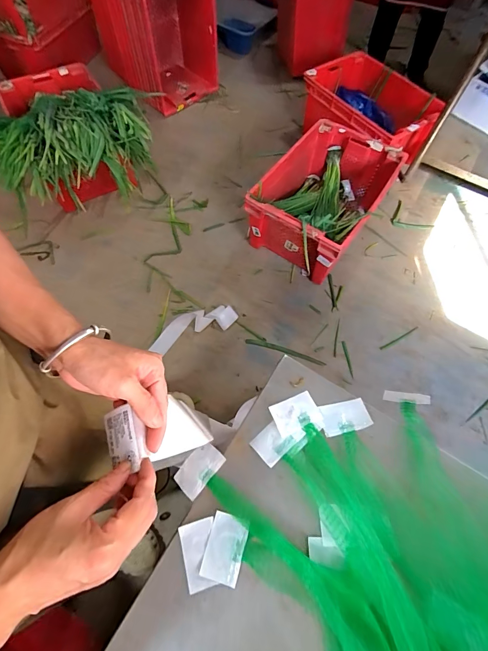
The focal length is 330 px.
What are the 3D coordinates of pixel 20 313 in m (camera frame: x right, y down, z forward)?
(-0.200, -0.013, 0.294)

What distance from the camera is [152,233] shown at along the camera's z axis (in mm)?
1550

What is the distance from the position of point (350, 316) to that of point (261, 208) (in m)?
0.59

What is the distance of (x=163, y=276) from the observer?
1479 mm

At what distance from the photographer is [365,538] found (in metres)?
0.39

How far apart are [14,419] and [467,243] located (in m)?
1.98

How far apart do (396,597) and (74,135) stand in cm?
148.0

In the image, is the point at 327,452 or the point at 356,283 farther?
the point at 356,283

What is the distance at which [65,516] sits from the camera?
0.26 metres

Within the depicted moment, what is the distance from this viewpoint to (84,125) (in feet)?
3.73

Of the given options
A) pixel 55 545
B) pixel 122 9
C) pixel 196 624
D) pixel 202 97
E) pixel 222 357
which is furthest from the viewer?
pixel 202 97

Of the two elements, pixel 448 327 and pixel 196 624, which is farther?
pixel 448 327

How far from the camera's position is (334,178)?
157.2 centimetres

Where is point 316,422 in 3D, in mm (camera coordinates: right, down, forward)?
(92, 120, 443)

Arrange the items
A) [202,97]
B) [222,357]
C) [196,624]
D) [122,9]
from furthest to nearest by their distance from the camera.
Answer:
[202,97] → [122,9] → [222,357] → [196,624]

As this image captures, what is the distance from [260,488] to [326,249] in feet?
3.15

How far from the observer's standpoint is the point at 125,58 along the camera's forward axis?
5.991 feet

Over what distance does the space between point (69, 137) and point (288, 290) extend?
3.414ft

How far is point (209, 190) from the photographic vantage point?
5.440ft

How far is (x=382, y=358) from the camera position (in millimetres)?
1356

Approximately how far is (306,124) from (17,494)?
6.754 ft

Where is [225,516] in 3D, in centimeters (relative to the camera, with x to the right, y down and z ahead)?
(-2.2, 21.2, 39.9)

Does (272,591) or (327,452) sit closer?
(272,591)
